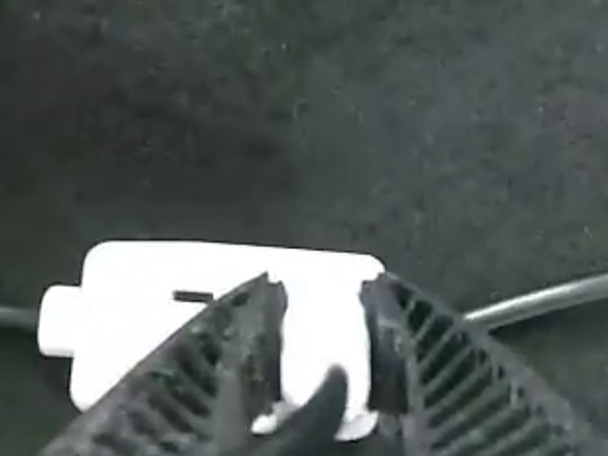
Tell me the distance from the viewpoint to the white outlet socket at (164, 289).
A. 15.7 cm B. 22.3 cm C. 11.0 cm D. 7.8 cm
A. 15.7 cm
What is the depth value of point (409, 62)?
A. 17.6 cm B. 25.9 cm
A. 17.6 cm
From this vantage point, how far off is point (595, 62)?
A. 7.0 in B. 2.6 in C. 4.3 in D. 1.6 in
A. 7.0 in
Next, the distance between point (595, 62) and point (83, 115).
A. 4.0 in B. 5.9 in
A. 4.0 in
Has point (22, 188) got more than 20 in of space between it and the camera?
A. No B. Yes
A. No
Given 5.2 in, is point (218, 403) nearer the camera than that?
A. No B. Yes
B. Yes
